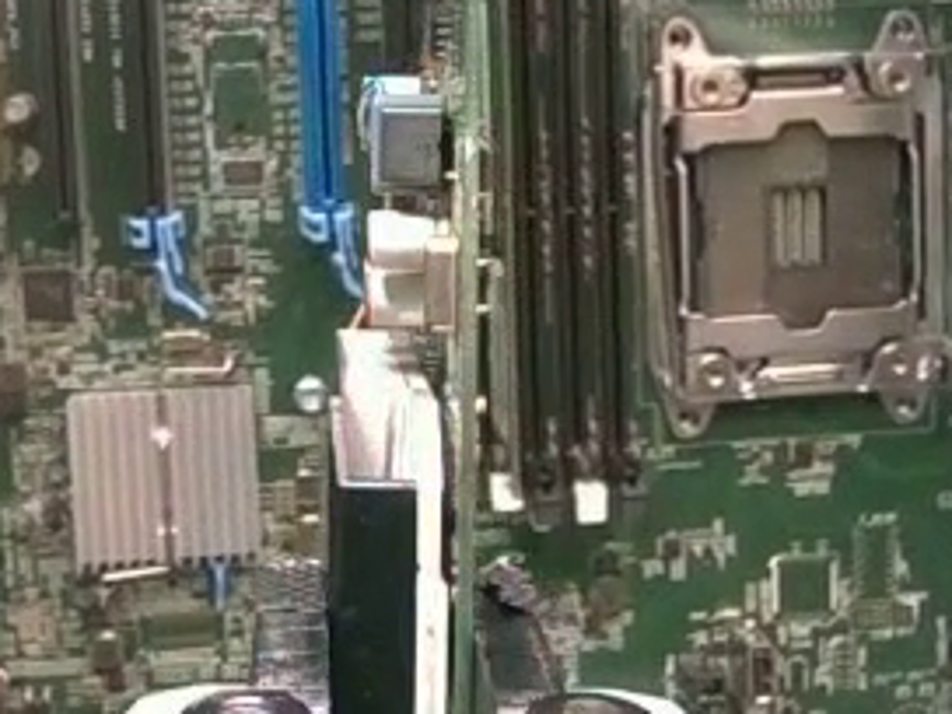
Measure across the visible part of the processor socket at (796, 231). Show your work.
Actual span ≈ 8.2 cm
Edge pixels: (791, 58), (801, 394)
Span in pixels = √((801 − 791)² + (394 − 58)²) = 336 px
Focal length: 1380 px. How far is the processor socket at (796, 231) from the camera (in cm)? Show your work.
Depth = focal length × actual span / span in pixels = 1380 × 8.2 / 336 = 33.7 cm
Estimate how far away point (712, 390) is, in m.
0.34
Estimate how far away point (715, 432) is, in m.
0.34
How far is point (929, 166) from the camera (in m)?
0.34
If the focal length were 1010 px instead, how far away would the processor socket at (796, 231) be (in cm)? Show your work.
Depth = focal length × actual span / span in pixels = 1010 × 8.2 / 336 = 24.6 cm
